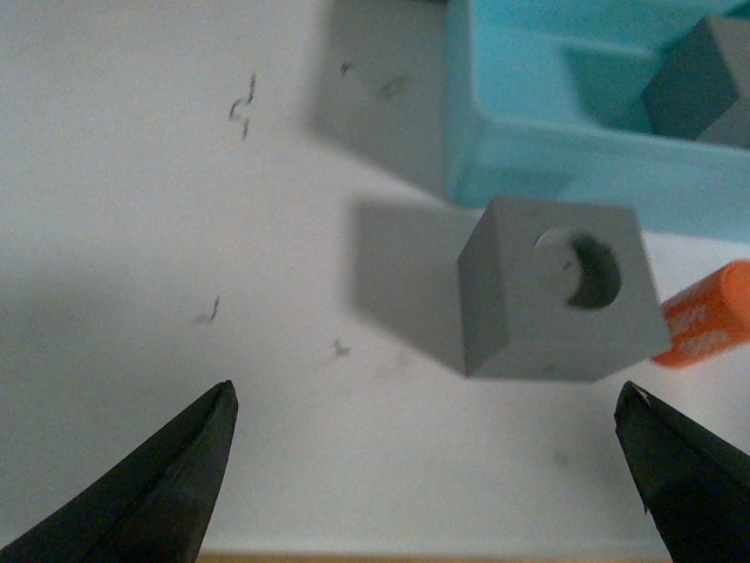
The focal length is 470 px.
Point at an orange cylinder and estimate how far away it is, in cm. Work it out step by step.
Pixel: (707, 316)
Edges: (692, 287), (718, 352)
Span in the image = sqrt((718 - 692)^2 + (352 - 287)^2) = 70 px
True span: about 4.2 cm
Distance from the camera = focal length * true span / span in the image = 470 * 4.2 / 70 = 28.2 cm
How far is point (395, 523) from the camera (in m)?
0.269
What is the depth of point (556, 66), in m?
0.447
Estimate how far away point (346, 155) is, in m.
0.377
